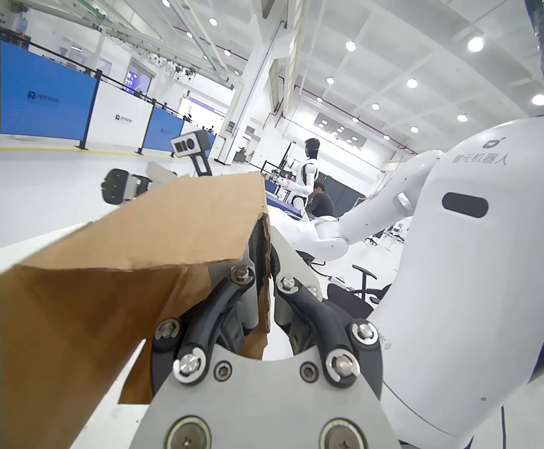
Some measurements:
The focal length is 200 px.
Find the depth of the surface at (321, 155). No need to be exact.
Roughly 6.9 metres.
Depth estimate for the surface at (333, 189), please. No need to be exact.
Roughly 5.2 metres.
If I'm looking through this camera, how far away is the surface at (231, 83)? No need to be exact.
Roughly 6.1 metres.
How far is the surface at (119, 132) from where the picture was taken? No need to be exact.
Roughly 3.4 metres.
